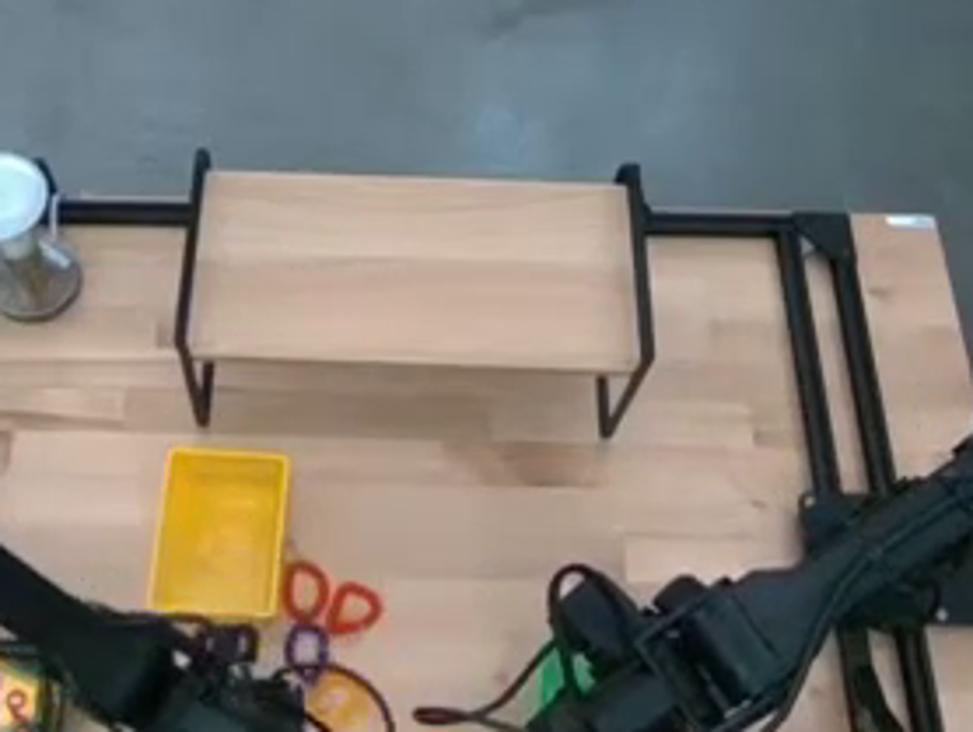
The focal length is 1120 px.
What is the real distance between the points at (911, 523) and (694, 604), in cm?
13.4
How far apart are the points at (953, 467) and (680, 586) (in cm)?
26.3
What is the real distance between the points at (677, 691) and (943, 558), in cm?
32.4
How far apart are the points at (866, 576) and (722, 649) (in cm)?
9.4
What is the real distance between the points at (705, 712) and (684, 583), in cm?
18.6
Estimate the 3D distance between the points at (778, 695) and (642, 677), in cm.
8.9
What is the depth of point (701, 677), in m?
0.730
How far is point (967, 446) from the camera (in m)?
0.650
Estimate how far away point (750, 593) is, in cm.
67.6
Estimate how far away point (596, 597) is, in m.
0.827
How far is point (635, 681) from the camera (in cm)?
72.3
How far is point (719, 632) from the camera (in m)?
0.677
